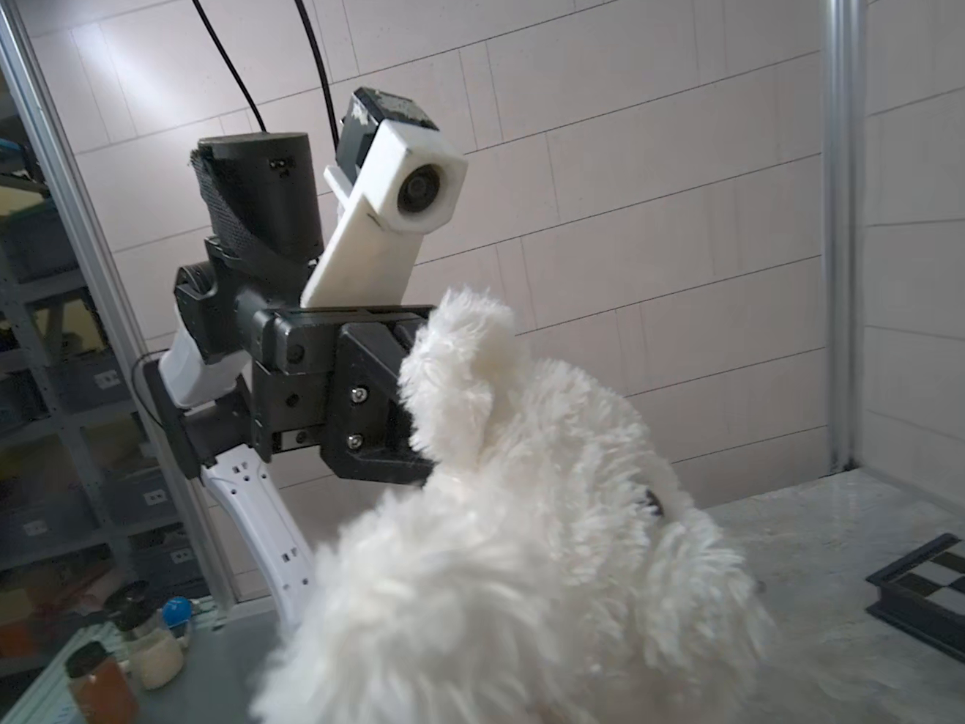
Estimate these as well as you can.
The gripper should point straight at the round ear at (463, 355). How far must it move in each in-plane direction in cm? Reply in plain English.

1.5 centimeters to the right and 3.7 centimeters up to line up with the round ear at (463, 355).

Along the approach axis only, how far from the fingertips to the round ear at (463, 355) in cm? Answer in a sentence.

That'd be 6.6 centimeters.

